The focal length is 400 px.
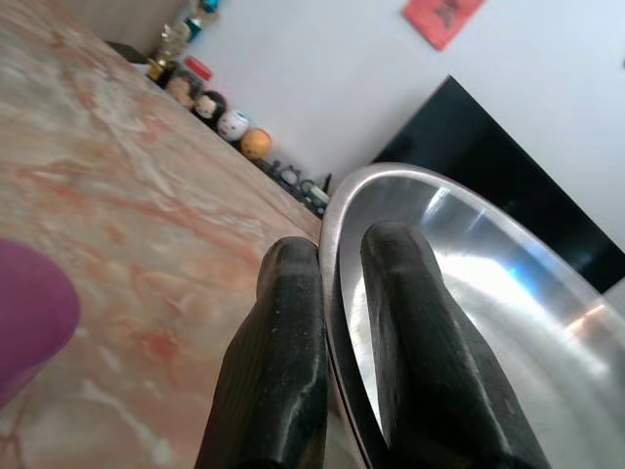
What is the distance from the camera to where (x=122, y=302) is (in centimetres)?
31.6

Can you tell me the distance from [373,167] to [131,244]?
0.302 m

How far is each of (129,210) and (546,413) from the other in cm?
40.3

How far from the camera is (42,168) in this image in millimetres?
372

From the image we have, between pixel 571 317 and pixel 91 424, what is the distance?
0.277m

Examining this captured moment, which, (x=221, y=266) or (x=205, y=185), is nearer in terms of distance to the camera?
(x=221, y=266)

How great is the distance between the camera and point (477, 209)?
19.3cm

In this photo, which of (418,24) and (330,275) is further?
(418,24)

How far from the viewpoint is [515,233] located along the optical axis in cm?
20.1

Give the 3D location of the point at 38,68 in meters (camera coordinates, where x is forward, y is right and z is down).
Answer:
(0.514, -0.366, -0.219)

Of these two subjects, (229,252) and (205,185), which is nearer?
(229,252)

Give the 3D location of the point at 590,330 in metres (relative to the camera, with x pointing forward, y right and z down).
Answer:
(0.200, 0.142, 0.050)

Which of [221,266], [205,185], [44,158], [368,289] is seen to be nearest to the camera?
[368,289]

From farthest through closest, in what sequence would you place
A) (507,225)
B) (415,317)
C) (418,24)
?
(418,24), (507,225), (415,317)

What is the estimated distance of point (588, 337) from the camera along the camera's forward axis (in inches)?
7.85

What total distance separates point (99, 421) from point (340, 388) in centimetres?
22.5

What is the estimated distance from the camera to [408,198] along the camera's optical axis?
0.577 ft

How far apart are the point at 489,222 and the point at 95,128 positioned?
1.627 feet

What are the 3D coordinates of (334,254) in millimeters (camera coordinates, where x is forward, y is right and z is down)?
(105, 5, 5)

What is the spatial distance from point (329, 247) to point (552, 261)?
6.11 inches

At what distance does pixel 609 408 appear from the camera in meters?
0.180

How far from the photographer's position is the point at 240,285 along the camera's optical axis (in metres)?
0.458

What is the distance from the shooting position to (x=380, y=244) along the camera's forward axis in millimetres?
93
